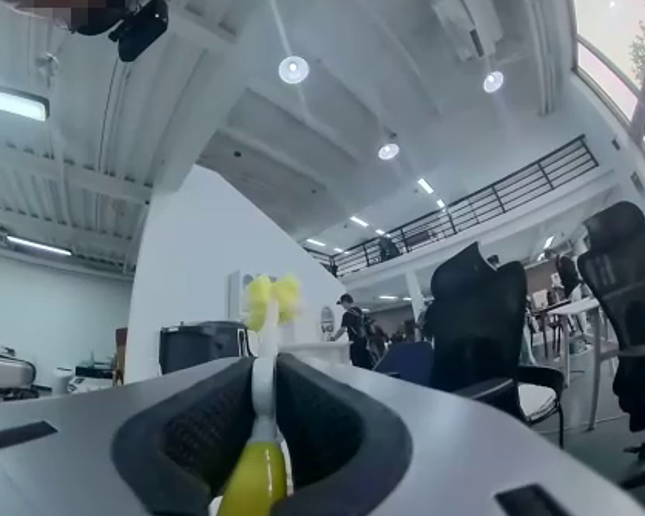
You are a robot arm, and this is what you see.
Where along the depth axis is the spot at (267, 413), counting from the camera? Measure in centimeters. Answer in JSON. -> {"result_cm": 9.5}
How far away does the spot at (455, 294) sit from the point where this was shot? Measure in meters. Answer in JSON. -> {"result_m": 0.983}
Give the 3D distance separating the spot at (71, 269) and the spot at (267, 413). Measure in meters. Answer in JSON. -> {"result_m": 5.509}
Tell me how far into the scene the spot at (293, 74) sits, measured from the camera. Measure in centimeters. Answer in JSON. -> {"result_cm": 332.4}
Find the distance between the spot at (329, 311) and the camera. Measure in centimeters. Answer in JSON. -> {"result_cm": 447.3}
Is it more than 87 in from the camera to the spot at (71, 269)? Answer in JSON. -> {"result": true}
